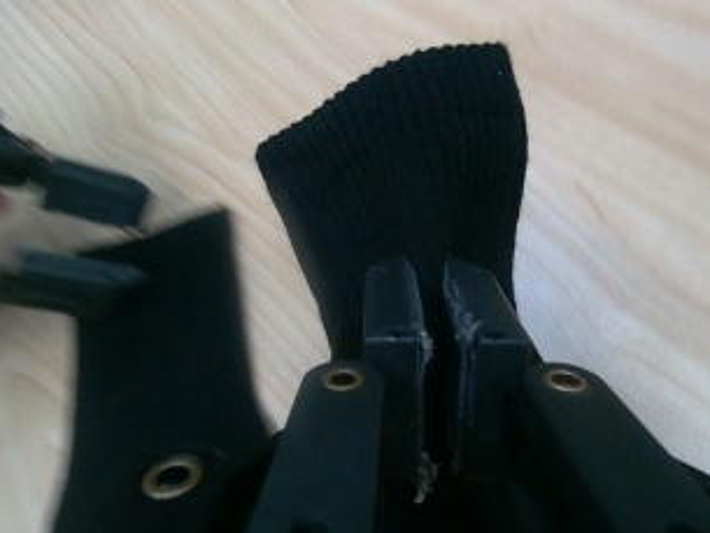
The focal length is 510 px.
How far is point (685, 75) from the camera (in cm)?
22.8
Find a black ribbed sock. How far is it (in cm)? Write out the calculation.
Location: (394, 173)
Opposite edges: (291, 239), (525, 153)
Apparent span = sqrt((525 - 291)^2 + (239 - 153)^2) = 249 px
True span: about 5.9 cm
Depth = focal length * true span / apparent span = 510 * 5.9 / 249 = 12.1 cm
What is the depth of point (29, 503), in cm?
18.3
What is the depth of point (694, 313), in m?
0.180
